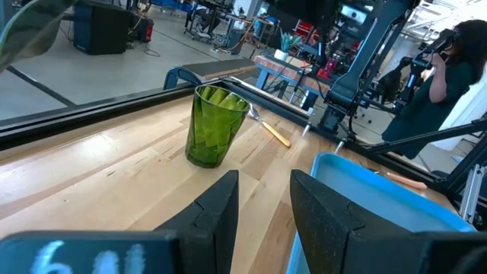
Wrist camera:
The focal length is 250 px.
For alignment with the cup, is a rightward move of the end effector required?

no

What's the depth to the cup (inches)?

Along the camera's viewing axis, the cup is 14.5 inches out.

